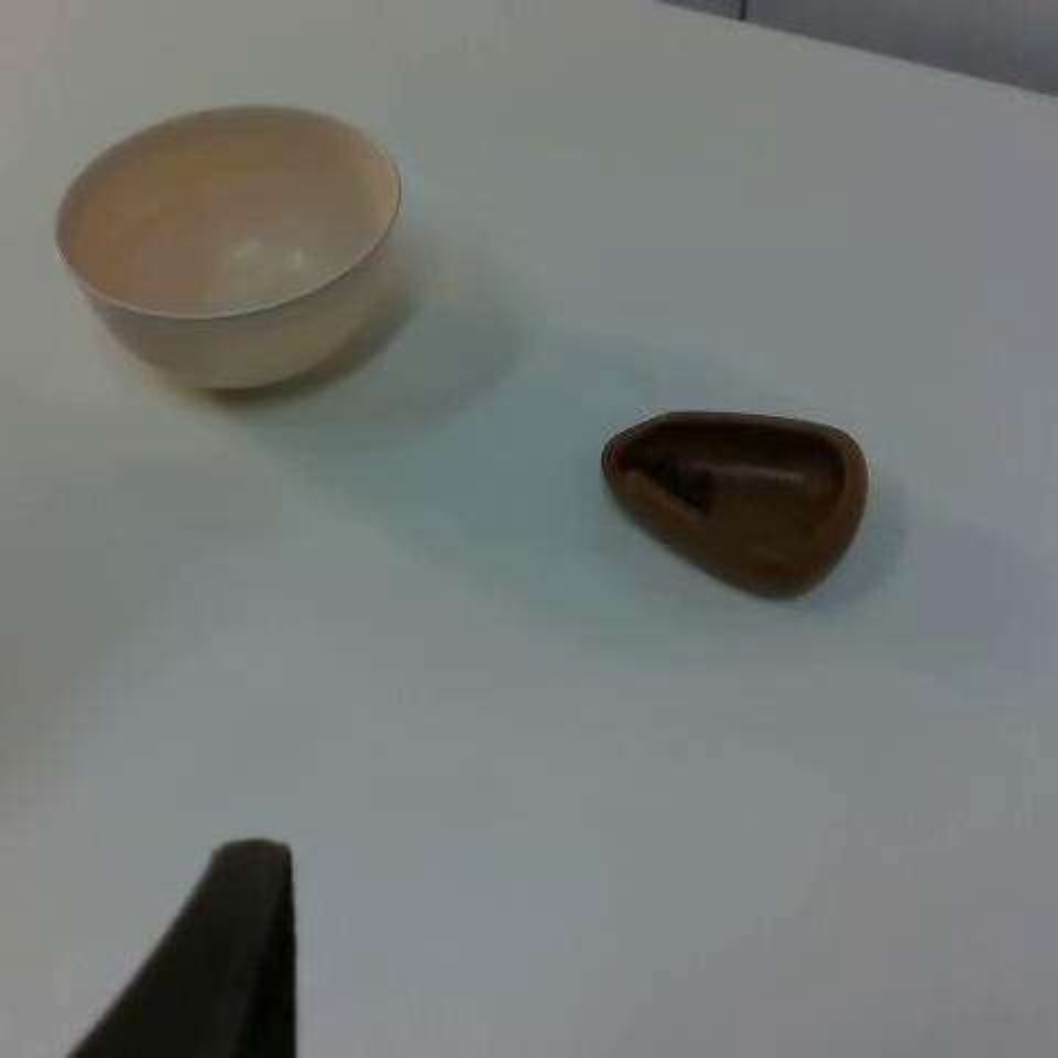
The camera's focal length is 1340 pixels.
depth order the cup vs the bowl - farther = bowl
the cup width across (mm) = 90
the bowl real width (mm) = 136
